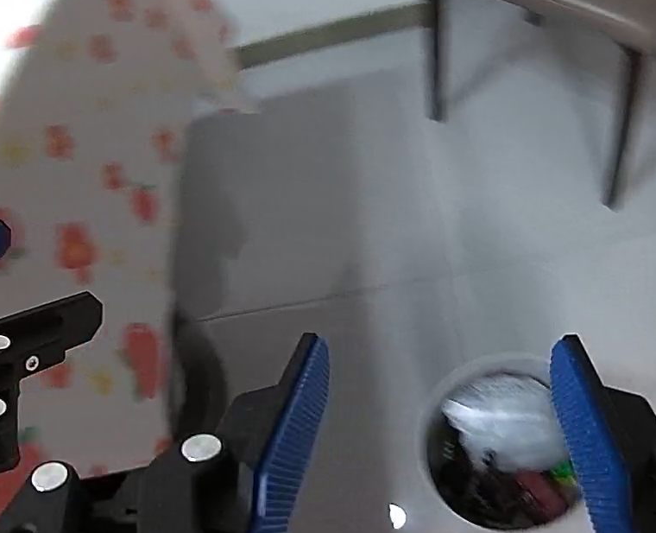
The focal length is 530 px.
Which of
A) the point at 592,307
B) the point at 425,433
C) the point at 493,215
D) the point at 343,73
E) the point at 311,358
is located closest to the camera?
the point at 311,358

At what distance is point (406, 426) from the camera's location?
2.842ft

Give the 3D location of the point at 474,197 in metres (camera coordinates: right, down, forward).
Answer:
(0.289, -0.136, 1.017)

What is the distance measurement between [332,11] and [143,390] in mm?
1115

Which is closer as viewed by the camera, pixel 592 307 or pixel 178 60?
pixel 178 60

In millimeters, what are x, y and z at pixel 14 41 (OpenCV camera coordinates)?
(-289, -183, 380)

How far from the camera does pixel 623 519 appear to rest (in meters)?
0.065

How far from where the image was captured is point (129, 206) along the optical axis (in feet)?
1.722

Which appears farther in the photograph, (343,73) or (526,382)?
(343,73)

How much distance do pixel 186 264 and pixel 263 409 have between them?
3.634ft

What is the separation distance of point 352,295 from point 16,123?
0.726 metres

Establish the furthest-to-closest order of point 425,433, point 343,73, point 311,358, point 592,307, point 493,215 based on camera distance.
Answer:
point 343,73 > point 493,215 > point 592,307 > point 425,433 > point 311,358

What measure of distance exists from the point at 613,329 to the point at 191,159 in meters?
1.043

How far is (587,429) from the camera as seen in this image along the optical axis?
8.8cm

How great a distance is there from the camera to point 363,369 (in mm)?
934

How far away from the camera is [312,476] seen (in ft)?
2.877

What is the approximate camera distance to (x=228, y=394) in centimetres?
99.3

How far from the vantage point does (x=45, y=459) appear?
0.334m

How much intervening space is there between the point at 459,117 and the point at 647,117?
43.0 cm

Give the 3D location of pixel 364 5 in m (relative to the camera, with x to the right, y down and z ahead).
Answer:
(0.075, -0.672, 1.259)

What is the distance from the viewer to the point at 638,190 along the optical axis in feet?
2.987

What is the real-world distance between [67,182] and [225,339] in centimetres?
65.8

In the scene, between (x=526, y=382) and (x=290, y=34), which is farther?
(x=290, y=34)
